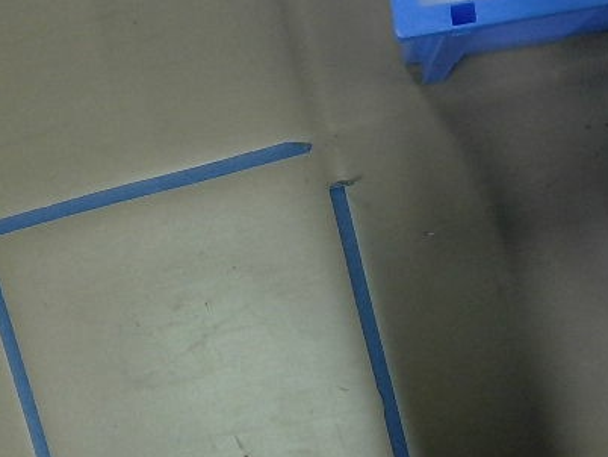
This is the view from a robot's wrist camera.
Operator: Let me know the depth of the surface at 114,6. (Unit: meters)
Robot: 0.463
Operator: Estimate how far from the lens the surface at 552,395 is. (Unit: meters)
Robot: 0.447
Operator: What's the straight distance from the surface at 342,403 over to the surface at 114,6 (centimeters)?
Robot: 29.7
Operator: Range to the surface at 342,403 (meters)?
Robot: 0.460
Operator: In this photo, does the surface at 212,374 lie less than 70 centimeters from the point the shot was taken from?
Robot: yep
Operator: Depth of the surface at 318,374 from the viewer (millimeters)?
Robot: 460
